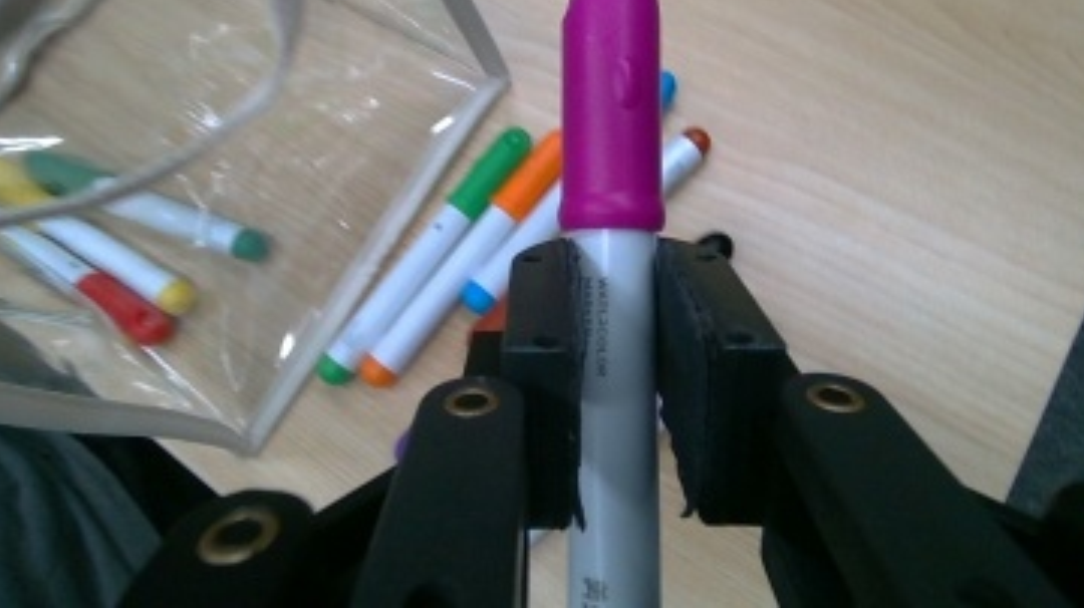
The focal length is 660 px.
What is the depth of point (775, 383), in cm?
7.6
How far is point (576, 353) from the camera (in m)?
0.081
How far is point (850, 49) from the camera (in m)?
0.302
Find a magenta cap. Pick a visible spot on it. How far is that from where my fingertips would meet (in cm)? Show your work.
Where the fingertips would meet: pixel (610, 285), depth ≈ 11.2 cm
Magenta cap: pixel (612, 112), depth ≈ 11.4 cm
Forward = object depth - fingertip depth = 11.4 - 11.2 = 0.2 cm
Right of the fingertips ≈ 0.1 cm
Down from the fingertips ≈ -3.0 cm
Distance = √(forward² + right² + down²) = √(0.2² + 0.1² + (-3.0)²) = 3.0 cm
